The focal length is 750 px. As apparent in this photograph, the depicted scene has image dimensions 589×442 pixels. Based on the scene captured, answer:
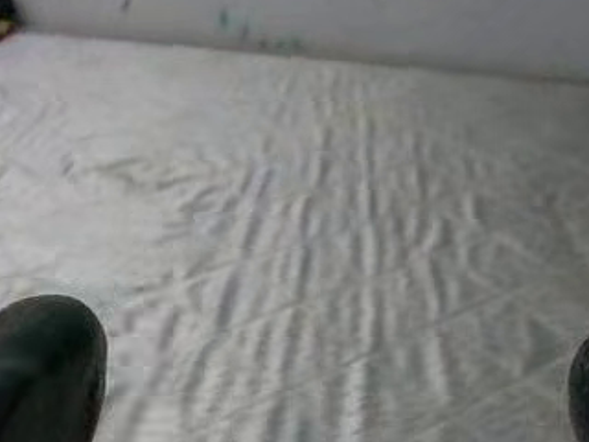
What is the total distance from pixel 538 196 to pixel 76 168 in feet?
2.000

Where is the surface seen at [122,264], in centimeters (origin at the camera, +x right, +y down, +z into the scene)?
(-18.3, 4.7, 79.1)

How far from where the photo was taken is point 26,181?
3.089 ft

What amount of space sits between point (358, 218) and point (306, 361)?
287 millimetres

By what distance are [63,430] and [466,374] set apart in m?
0.625

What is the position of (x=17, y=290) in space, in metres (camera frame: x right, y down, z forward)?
(-0.276, 0.069, 0.738)

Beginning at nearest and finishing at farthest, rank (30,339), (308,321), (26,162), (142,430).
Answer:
1. (30,339)
2. (142,430)
3. (308,321)
4. (26,162)

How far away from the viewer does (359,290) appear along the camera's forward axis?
0.779 meters

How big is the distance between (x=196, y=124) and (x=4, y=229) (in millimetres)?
379

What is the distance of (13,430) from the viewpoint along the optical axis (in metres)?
0.069

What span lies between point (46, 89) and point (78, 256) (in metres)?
0.520

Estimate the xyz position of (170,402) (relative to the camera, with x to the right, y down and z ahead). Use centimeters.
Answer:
(-10.4, 15.2, 61.1)

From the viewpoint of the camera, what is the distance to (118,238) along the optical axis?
2.742 ft

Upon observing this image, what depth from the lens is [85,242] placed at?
0.824m

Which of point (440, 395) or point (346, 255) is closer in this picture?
point (440, 395)

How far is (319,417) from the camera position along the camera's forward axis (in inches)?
23.91

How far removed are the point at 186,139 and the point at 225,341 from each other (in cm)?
46.9

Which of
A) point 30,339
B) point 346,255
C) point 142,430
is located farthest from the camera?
point 346,255

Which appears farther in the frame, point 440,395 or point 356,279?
point 356,279

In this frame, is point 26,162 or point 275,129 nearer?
point 26,162

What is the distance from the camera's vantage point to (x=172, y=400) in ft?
2.011

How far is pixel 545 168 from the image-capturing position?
1.081m

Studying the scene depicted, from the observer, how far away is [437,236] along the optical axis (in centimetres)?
89.0
